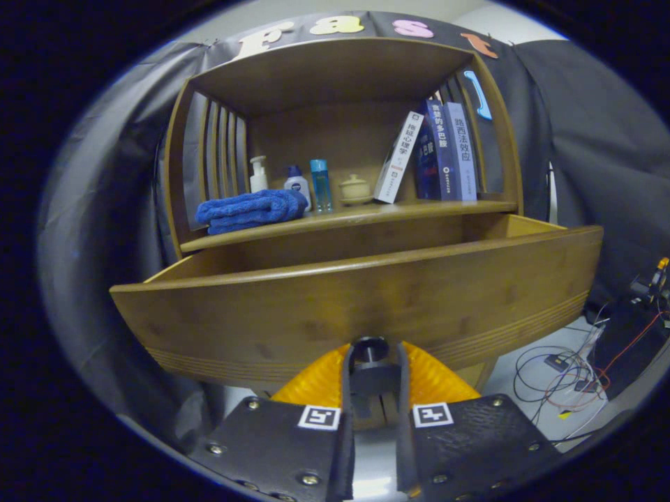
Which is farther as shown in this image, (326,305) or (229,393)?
(229,393)

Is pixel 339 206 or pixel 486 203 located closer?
pixel 486 203

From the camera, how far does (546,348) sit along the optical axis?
1.967ft

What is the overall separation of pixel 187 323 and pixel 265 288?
0.302 feet

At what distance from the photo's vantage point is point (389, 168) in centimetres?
42.5

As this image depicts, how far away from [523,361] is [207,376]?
1076 millimetres

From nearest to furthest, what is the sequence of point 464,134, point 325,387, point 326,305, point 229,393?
point 325,387
point 326,305
point 464,134
point 229,393

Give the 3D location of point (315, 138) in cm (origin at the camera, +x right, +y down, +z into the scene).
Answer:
(-7.0, -36.0, 56.8)

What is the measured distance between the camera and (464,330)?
0.464ft

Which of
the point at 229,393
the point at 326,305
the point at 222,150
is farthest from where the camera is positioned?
the point at 229,393

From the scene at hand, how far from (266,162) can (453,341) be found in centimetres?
65.1

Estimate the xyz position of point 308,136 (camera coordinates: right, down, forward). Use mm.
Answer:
(-88, -368, 566)

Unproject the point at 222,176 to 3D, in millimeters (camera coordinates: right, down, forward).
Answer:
(-259, -189, 445)

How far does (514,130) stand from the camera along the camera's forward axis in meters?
0.543

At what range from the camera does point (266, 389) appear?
6.33 inches

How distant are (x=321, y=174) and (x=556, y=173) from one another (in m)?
1.003

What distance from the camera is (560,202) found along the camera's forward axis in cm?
63.1

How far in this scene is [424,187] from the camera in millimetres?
491

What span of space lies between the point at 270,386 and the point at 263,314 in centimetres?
8.8

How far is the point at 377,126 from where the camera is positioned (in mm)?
548

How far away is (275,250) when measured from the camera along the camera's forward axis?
413 millimetres

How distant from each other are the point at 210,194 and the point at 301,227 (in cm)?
26.0

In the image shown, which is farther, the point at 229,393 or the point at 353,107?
the point at 229,393
